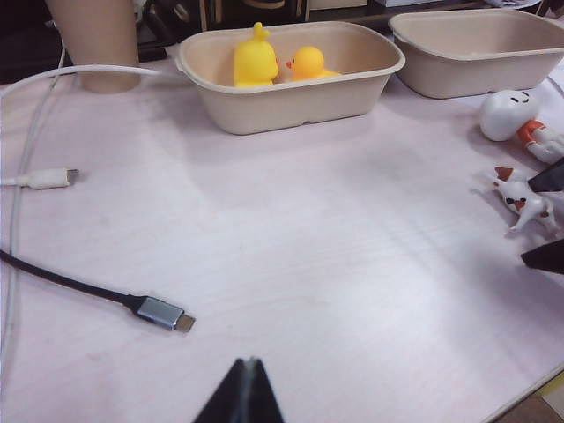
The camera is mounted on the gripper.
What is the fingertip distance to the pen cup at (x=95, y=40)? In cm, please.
About 32.7 cm
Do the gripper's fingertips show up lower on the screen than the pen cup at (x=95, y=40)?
Yes
